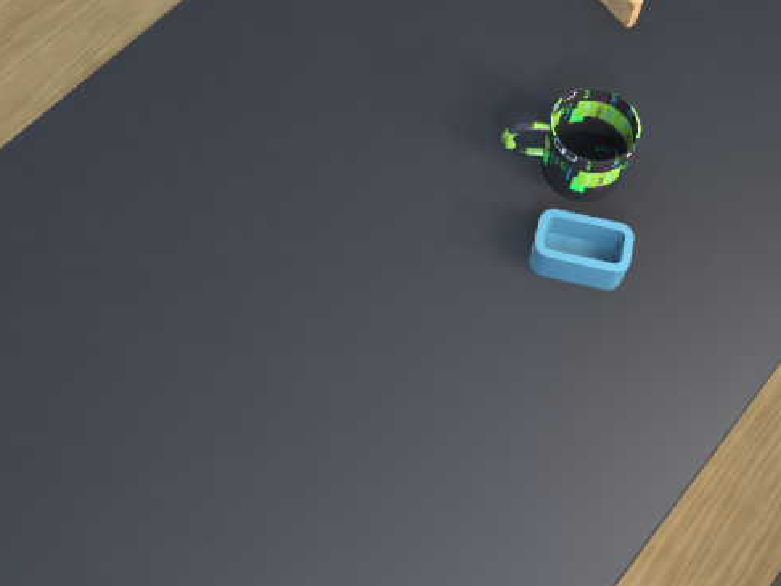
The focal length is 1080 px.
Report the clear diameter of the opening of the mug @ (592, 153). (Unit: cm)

8 cm

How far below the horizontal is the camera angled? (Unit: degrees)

67 deg

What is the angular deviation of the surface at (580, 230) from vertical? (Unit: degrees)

2 deg

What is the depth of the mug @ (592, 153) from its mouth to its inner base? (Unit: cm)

7 cm

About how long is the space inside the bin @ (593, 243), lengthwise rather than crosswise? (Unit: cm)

7 cm

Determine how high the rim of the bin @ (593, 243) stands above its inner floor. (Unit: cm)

3 cm

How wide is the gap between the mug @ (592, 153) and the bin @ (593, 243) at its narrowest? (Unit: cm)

3 cm

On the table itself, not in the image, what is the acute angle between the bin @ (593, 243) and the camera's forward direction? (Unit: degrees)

78 deg

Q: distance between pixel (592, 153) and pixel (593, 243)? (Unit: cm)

10 cm

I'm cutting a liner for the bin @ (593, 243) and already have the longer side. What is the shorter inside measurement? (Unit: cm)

3 cm

